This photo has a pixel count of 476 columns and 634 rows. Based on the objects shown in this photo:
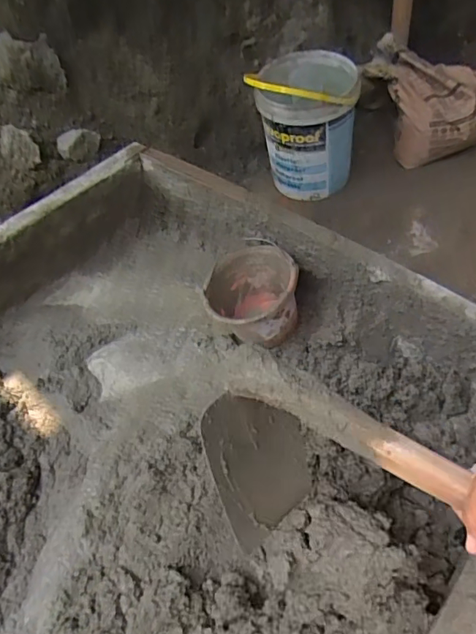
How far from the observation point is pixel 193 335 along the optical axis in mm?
1270

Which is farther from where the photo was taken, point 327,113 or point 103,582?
point 327,113

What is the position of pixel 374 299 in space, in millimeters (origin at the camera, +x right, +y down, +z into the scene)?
(306, -41, 1090)

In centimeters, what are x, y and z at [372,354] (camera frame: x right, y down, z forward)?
(30.3, 8.5, 110.2)

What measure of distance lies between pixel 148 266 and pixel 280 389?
3.191ft

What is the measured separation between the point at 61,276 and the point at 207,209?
18.38 inches

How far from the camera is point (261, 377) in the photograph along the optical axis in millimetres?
586

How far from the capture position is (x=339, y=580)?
0.651 m

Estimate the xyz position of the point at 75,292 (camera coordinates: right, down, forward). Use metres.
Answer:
(-0.469, -0.072, 1.435)

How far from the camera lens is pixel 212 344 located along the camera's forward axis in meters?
1.242

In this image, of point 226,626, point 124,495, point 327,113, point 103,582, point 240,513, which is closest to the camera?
point 240,513

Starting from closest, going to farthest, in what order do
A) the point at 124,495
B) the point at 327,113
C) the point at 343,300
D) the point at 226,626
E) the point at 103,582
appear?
1. the point at 226,626
2. the point at 103,582
3. the point at 124,495
4. the point at 343,300
5. the point at 327,113

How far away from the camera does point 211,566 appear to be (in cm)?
86.3

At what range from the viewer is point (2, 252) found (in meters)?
1.279

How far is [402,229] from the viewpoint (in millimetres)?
1476

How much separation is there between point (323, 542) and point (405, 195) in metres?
1.211

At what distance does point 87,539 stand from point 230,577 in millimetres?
297

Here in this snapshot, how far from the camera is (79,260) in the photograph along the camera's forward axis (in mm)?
1451

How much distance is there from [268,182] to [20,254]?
0.863 meters

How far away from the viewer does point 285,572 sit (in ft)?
2.095

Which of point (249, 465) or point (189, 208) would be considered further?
point (189, 208)

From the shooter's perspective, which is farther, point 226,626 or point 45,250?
point 45,250

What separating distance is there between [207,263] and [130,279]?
231 millimetres
